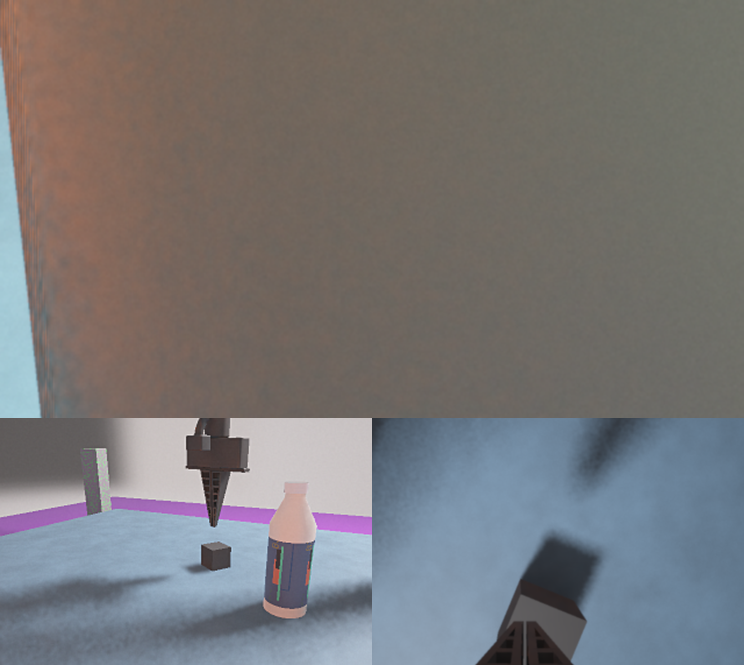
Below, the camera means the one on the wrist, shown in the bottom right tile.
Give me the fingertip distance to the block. 1.9 inches
